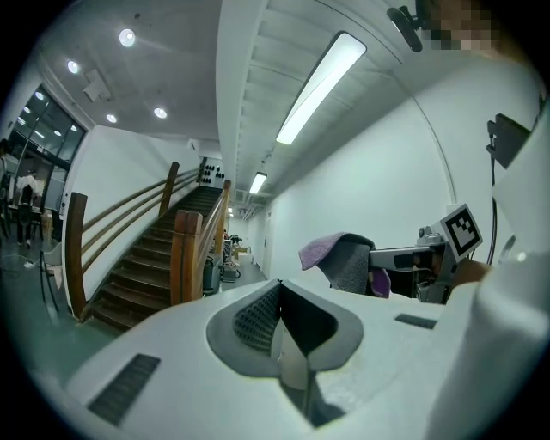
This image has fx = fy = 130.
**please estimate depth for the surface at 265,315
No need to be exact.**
about 8 centimeters

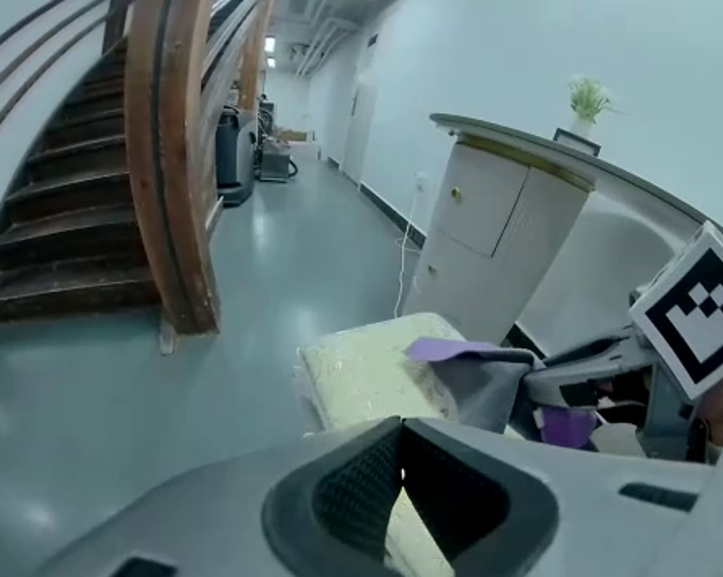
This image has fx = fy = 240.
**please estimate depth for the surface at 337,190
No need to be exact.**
about 260 centimeters

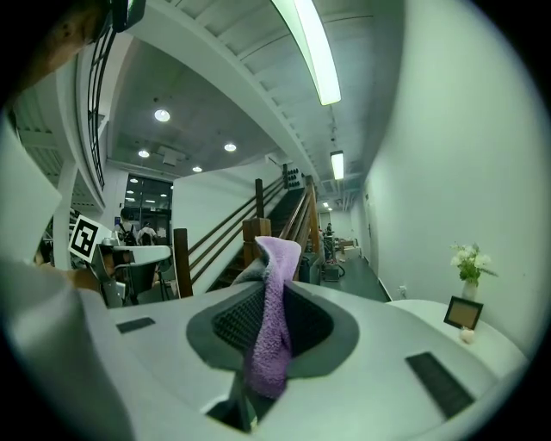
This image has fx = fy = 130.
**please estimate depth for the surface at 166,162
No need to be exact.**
about 448 centimeters

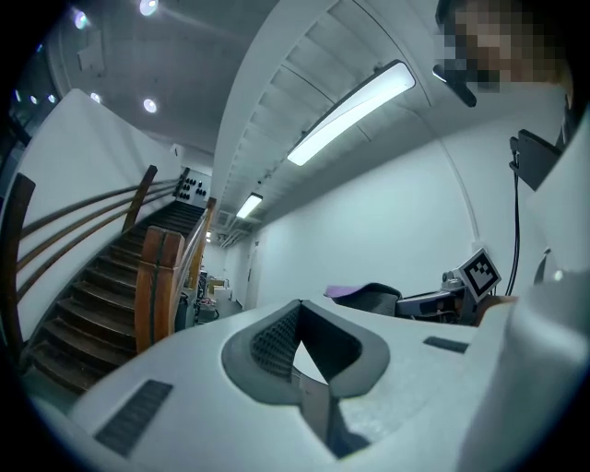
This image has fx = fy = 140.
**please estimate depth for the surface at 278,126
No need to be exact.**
about 126 centimeters

